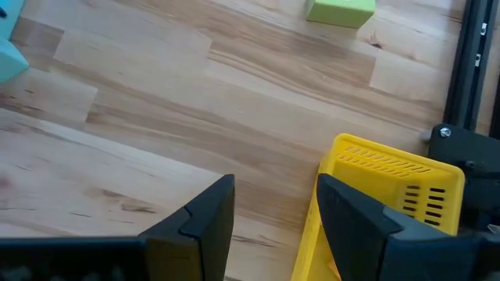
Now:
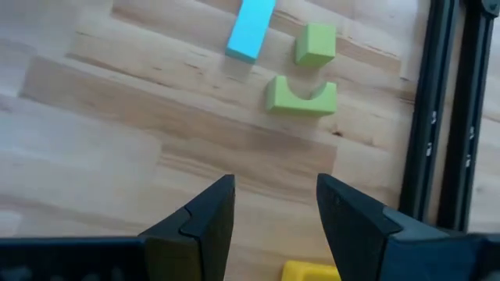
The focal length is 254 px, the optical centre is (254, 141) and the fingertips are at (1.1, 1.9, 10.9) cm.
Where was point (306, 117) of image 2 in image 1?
[344, 28]
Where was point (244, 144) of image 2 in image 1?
[285, 47]
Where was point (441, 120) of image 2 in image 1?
[491, 35]
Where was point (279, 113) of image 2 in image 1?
[318, 21]
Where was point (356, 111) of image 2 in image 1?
[396, 25]
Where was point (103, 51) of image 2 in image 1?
out of view
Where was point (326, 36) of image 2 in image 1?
out of view
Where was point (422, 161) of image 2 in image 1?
[469, 72]
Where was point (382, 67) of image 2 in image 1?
out of view
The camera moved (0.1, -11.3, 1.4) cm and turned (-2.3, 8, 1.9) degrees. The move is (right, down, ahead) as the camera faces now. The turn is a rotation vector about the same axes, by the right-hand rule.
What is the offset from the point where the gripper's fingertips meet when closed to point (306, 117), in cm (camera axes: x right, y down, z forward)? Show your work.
Same point in image 1: (344, 28)
Lens distortion: small
Without the rotation = (344, 28) rotated by (2.3, -8, -1.9) degrees = (303, 18)
Disparity in y = 18 − 117 = -99 px
Pixels from centre = 18 − 141 = -123 px
Depth = (focal length × move down − pixels from centre × move ahead) / disparity = (254 × (-11.3) − (-123) × 1.4) / (-99) = (-2870.2 − (-172.2)) / (-99) = -2698 / (-99) = 27.3 cm
Right of the camera = (x − centre x) × depth / focal length = (306 − 254) × 27.3 / 254 = 5.6 cm
Down from the camera = (y − centre y) × depth / focal length = (117 − 141) × 27.3 / 254 = -2.6 cm
Offset = (right, down, depth) − fingertips = (5.6, -2.6, 27.3) − (1.1, 1.9, 10.9) = (4.5, -4.5, 16.4) cm
Is that point where the fingertips would close? no
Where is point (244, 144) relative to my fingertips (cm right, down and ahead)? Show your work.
Same point in image 1: (285, 47)
Lens distortion: small
Without the rotation = (285, 47) rotated by (2.3, -8, -1.9) degrees = (246, 35)
Disparity in y = 35 − 144 = -109 px
Pixels from centre = 35 − 141 = -106 px
Depth = (focal length × move down − pixels from centre × move ahead) / disparity = (254 × (-11.3) − (-106) × 1.4) / (-109) = (-2870.2 − (-148.4)) / (-109) = -2721.8 / (-109) = 25.0 cm
Right of the camera = (x − centre x) × depth / focal length = (244 − 254) × 25.0 / 254 = -1.0 cm
Down from the camera = (y − centre y) × depth / focal length = (144 − 141) × 25.0 / 254 = 0.3 cm
Offset = (right, down, depth) − fingertips = (-1.0, 0.3, 25.0) − (1.1, 1.9, 10.9) = (-2.1, -1.6, 14.1) cm
Is that point where the fingertips would close? no
